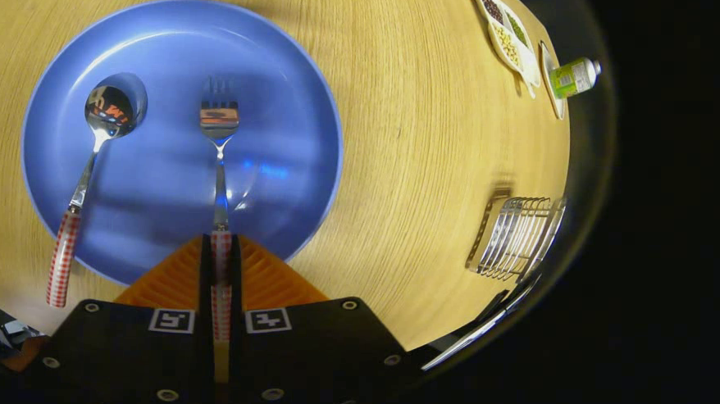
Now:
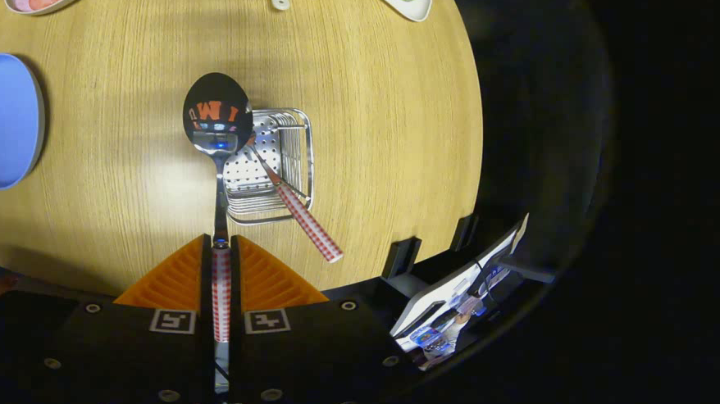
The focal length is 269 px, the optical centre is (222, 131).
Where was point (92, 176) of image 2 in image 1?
[353, 271]
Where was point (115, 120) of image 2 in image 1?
[414, 193]
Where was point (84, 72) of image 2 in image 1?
[383, 106]
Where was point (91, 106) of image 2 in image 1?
[388, 164]
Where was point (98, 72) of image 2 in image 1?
[403, 113]
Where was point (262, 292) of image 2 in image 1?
on the gripper
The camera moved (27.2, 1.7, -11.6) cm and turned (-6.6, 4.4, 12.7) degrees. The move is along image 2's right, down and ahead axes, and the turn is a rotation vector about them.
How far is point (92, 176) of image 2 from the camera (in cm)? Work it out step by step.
In image 1: (353, 271)
Lens distortion: too large to triangulate
Depth by eye ≈ 30.1 cm
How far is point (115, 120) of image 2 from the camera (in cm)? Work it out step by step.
In image 1: (414, 193)
Lens distortion: too large to triangulate
Depth by eye ≈ 30.0 cm
